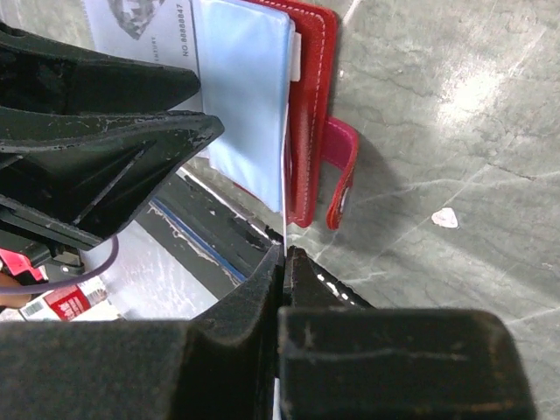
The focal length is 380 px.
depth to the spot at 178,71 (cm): 19.0
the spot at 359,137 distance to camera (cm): 15.4
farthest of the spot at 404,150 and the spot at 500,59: spot at 404,150
